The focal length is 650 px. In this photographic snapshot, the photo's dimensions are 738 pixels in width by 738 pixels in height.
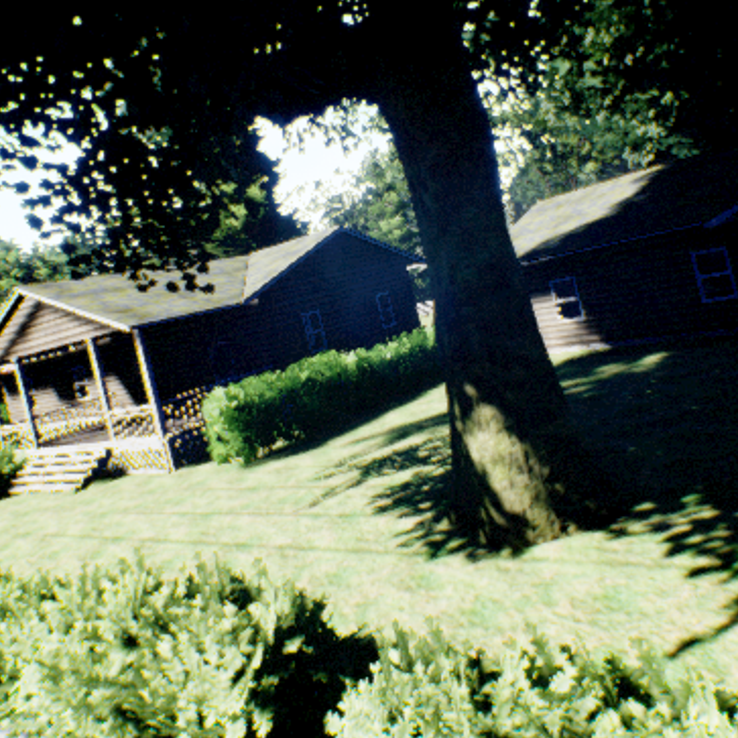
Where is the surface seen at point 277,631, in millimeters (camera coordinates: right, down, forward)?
(-806, 2290, 6227)

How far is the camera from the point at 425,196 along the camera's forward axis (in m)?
9.14

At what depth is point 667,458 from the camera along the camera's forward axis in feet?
36.4

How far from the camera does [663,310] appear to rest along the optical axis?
20548 mm

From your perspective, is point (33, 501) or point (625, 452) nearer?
point (625, 452)

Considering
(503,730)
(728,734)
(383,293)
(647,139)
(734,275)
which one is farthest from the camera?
(647,139)

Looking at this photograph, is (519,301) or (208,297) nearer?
(519,301)

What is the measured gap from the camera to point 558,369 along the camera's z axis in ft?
68.6

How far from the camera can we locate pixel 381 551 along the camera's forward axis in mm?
10416

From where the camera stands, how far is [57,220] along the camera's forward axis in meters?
10.2

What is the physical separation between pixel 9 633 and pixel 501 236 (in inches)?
322

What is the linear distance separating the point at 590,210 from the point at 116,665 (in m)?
21.5

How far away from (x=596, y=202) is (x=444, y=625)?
791 inches

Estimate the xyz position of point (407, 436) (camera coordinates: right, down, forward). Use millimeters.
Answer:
(1032, 1613, 17196)

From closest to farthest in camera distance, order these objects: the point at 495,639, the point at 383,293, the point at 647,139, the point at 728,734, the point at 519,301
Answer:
1. the point at 728,734
2. the point at 495,639
3. the point at 519,301
4. the point at 383,293
5. the point at 647,139

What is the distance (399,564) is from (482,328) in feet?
11.8

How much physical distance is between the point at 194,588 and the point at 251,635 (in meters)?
1.40

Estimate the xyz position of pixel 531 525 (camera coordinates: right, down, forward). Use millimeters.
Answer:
(2255, 2078, 9273)

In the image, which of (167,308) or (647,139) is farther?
(647,139)

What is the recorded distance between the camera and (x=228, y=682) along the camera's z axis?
609 centimetres

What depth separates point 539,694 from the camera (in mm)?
4720

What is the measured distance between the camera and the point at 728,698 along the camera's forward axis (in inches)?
175

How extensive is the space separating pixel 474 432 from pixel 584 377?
10.5 meters
